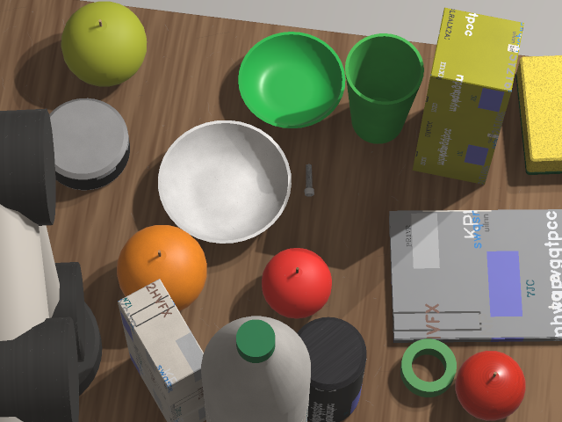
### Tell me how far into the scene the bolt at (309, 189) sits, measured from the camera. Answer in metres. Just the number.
1.78

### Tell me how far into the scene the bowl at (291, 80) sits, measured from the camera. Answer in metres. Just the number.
1.83

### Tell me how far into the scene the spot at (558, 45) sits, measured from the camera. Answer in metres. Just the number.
2.71

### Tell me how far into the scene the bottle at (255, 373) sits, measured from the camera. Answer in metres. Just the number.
1.43

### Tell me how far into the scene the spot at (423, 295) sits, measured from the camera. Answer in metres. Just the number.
1.74

